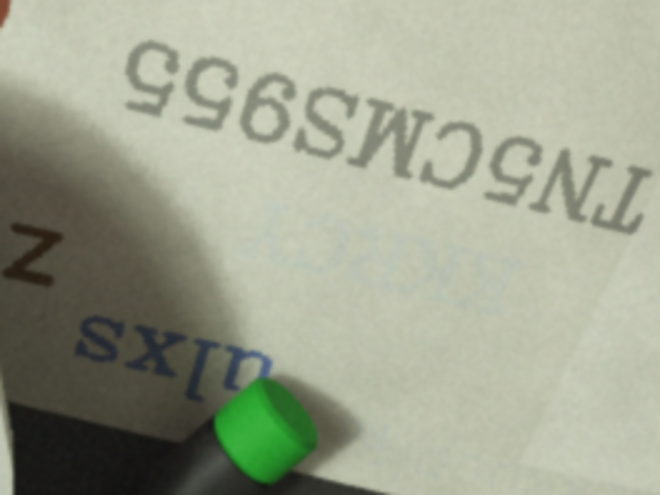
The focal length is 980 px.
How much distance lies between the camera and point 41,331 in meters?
0.159

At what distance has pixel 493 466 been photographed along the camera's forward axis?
18.2 cm

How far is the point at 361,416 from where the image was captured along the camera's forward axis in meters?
0.174

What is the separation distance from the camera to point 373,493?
181 mm
